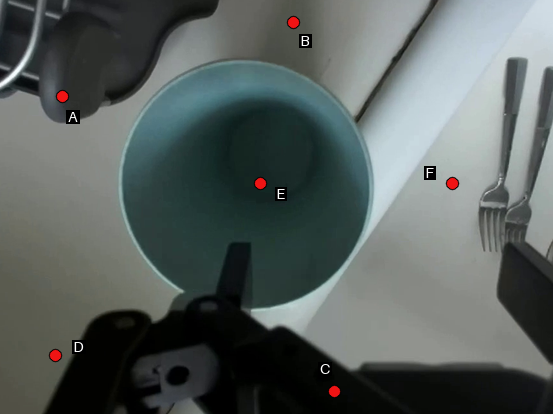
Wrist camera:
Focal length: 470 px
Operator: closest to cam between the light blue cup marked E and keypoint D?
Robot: the light blue cup marked E
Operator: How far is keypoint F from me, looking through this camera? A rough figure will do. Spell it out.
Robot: forty-seven centimetres
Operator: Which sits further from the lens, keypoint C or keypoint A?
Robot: keypoint A
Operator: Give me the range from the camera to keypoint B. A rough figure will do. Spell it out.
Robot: twenty-seven centimetres
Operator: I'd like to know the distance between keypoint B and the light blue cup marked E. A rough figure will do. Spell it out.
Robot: ten centimetres
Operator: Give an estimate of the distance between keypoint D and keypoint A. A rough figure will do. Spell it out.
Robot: twenty-four centimetres
